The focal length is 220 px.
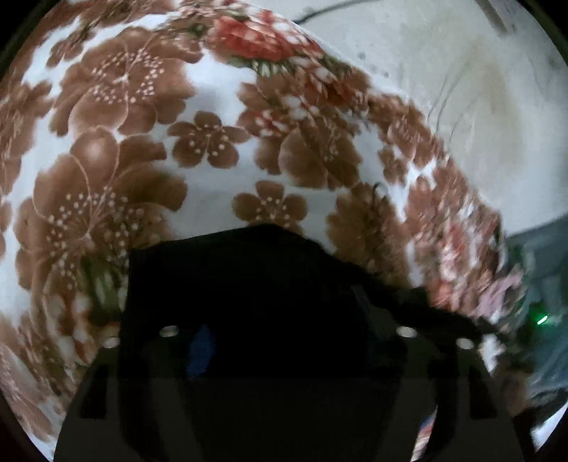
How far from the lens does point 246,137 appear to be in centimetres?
22.5

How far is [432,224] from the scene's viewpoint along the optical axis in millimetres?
419

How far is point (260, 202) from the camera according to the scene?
229mm

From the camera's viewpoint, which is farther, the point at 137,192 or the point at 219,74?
the point at 219,74

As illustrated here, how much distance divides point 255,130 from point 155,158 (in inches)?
4.60

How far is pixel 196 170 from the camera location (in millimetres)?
195

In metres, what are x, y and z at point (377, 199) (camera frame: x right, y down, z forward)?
(0.148, -0.057, 0.334)

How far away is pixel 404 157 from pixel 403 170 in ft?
0.10

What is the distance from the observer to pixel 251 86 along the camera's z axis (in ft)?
0.74

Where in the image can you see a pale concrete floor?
[462, 71]

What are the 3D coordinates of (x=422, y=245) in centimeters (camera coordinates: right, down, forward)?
(28.2, 2.3, 39.5)

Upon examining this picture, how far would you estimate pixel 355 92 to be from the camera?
0.32 m

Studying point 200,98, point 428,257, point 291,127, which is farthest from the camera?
point 428,257

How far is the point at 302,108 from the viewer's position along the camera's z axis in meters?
0.26

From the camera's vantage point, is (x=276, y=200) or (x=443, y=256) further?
(x=443, y=256)

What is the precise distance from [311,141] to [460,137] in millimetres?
466

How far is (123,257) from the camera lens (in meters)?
0.14

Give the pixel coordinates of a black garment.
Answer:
[249, 277]

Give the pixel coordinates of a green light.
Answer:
(542,319)

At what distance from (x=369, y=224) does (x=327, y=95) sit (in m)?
0.22
